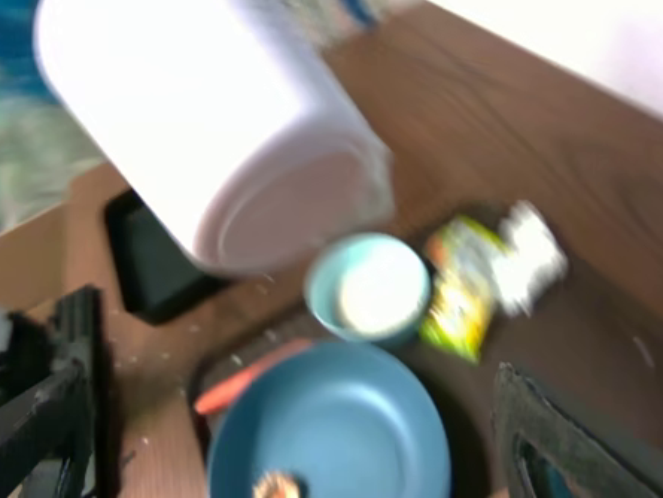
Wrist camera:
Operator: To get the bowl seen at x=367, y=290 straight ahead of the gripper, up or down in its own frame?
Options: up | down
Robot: down
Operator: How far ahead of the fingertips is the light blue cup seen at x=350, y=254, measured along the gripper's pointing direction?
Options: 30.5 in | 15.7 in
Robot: 15.7 in
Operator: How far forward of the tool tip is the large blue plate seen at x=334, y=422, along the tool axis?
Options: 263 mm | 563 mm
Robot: 263 mm
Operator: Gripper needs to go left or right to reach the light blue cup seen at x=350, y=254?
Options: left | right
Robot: right
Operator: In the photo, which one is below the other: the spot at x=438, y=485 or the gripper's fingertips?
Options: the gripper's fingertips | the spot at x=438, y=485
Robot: the spot at x=438, y=485
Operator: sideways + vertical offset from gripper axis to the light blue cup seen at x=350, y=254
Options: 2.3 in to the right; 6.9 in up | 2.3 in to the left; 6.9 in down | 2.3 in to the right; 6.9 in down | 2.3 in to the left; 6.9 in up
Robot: 2.3 in to the right; 6.9 in down
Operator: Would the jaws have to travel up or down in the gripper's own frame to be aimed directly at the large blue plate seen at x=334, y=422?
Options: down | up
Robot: down
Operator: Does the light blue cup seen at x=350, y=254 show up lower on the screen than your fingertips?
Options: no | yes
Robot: no
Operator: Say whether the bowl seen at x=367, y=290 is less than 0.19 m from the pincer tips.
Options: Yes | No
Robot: No
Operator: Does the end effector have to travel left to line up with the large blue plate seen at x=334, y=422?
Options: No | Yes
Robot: No
